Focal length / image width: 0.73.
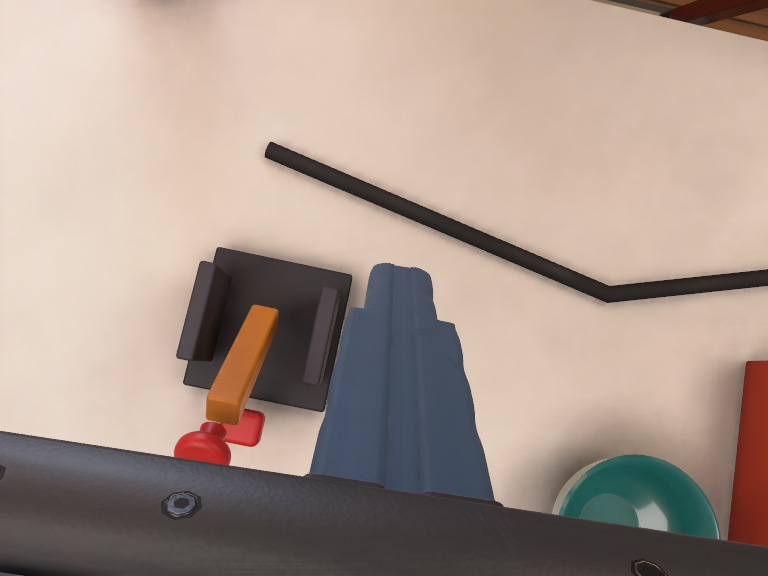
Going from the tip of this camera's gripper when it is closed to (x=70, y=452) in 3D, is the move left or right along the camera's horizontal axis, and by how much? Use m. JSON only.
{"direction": "left", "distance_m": 0.046}

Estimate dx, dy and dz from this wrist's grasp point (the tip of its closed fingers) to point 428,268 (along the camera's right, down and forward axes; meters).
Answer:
(0.026, -0.016, 0.180)

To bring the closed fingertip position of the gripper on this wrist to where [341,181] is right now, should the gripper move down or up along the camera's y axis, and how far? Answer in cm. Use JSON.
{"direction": "up", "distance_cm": 7.5}

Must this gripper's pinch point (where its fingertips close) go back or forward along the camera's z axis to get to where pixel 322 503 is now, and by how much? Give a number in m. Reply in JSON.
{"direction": "back", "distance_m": 0.135}

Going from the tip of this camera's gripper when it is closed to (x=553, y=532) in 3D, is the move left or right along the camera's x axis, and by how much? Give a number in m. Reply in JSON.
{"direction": "right", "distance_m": 0.018}

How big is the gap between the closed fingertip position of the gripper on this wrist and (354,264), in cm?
18.0

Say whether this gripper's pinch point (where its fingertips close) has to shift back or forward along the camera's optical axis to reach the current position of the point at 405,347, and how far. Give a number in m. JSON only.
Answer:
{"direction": "back", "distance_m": 0.065}

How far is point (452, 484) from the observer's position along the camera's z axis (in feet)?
0.32

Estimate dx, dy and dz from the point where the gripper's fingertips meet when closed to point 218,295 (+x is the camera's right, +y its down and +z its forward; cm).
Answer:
(-10.3, 0.1, 12.8)

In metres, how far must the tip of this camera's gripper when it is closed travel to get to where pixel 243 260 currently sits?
0.18

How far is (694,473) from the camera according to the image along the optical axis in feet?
1.25

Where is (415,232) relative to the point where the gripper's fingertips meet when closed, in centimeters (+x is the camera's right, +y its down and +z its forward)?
(1.7, -4.1, 18.3)

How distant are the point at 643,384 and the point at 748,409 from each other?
70 millimetres

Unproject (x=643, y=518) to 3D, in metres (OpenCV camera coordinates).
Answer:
(0.168, 0.149, 0.367)

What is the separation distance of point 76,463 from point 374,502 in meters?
0.04

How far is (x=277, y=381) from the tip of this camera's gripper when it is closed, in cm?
17.3

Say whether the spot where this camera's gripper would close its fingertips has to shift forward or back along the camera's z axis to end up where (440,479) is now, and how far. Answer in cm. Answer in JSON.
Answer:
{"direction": "back", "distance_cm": 11.2}

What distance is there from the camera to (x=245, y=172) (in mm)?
389

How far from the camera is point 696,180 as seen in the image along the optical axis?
1.349ft

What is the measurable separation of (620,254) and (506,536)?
1.196 feet
